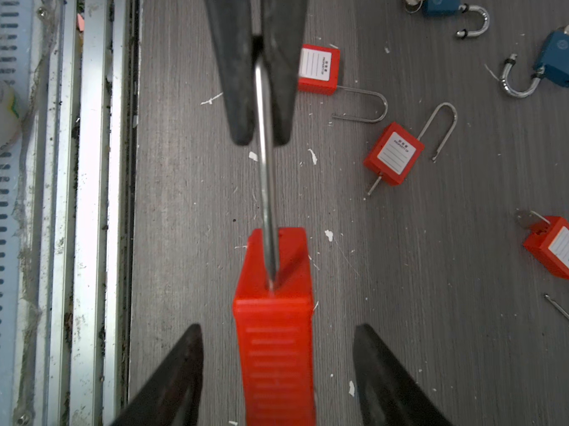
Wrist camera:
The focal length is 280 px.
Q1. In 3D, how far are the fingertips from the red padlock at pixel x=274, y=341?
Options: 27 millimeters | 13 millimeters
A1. 27 millimeters

